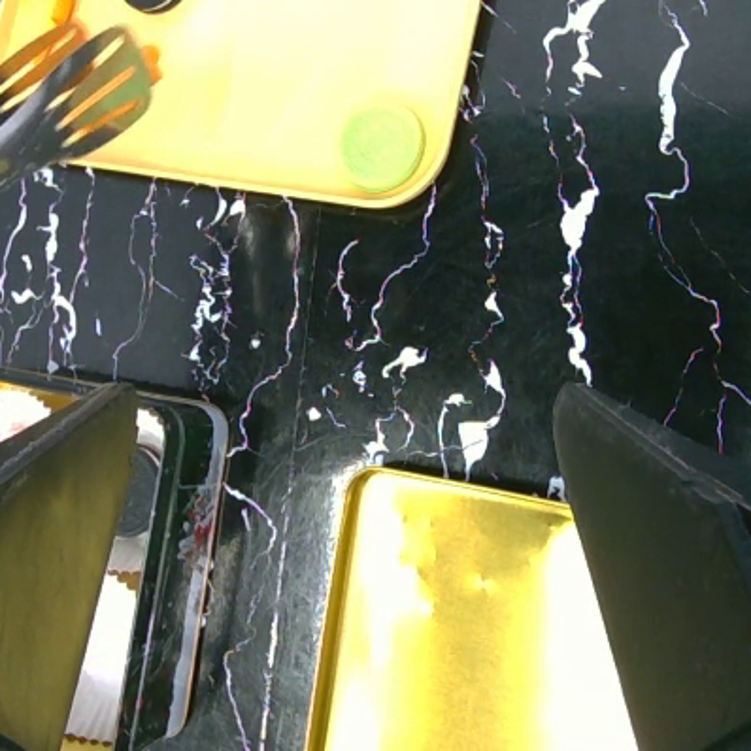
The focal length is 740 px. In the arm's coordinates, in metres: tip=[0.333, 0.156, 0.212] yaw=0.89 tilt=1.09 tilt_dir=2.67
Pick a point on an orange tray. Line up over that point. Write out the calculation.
Orange tray: pixel (287, 38)
Where the gripper would land: (515, 419)
Gap right in the picture ~ -0.109 m
Gap up in the picture ~ 0.204 m
Picture right, in the arm's axes = (cos(yaw), sin(yaw)) = (cos(0.89), sin(0.89)) = (0.629, 0.777)
Picture up, in the arm's axes = (-sin(yaw), cos(yaw)) = (-0.777, 0.629)
Move = gap right * picture right + gap up * picture up = -0.109 * (0.629, 0.777) + 0.204 * (-0.777, 0.629) = (-0.227, 0.044) m
Goal = tip + move = (0.333, 0.156) + (-0.227, 0.044) = (0.106, 0.200) m
Length of the move = sqrt((-0.227)**2 + 0.044**2) = 0.231 m
Already lined up (within 0.02 m)? 0.231 >= 0.02, so no
